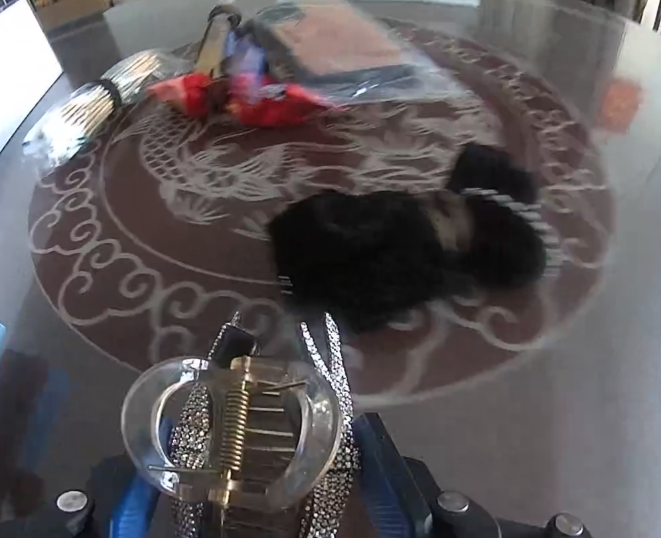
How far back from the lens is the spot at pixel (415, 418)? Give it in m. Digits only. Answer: 0.124
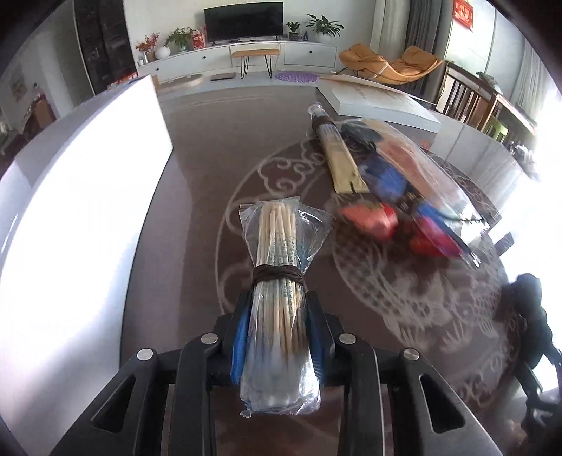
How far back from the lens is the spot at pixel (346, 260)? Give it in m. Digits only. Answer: 0.142
